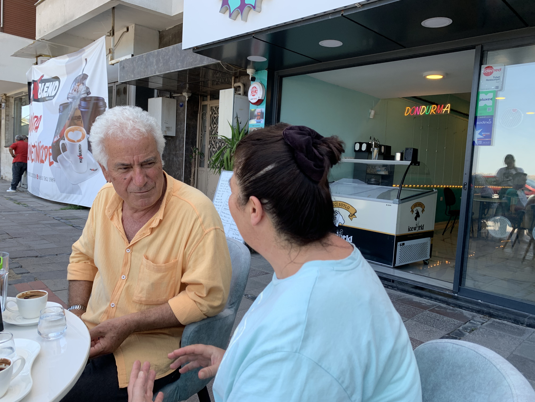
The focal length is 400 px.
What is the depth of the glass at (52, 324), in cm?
103.5
